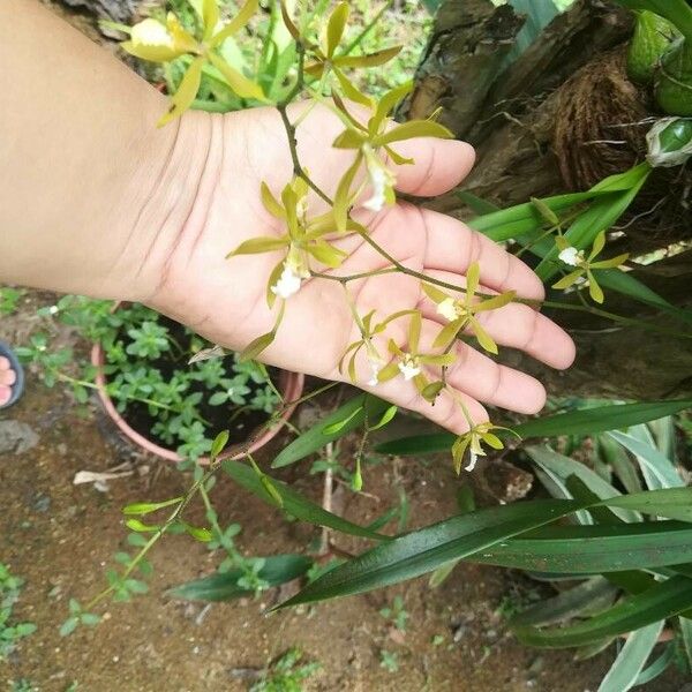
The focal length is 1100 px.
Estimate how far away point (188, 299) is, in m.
0.800
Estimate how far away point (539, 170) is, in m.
0.867
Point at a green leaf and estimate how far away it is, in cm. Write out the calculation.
Position in the image: (430, 548)
Edges: (280, 606), (573, 502)
Size in the image = sqrt((573 - 280)**2 + (606 - 502)**2) = 311 px
Physical size ~ 22.5 cm
Distance from the camera = focal length * physical size / size in the image = 1100 * 22.5 / 311 = 79.6 cm
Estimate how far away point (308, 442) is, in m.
0.875
